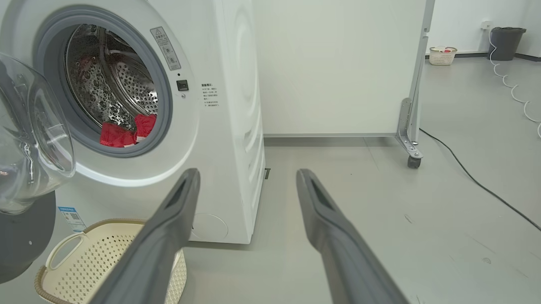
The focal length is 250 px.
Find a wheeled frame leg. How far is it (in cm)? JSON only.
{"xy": [413, 162], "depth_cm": 90.2}
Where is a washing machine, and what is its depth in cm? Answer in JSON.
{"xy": [134, 39], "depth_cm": 44.8}
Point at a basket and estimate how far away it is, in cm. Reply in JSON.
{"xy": [69, 281], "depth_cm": 56.2}
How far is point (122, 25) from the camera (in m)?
0.436
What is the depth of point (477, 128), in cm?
113.4
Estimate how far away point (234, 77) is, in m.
0.510
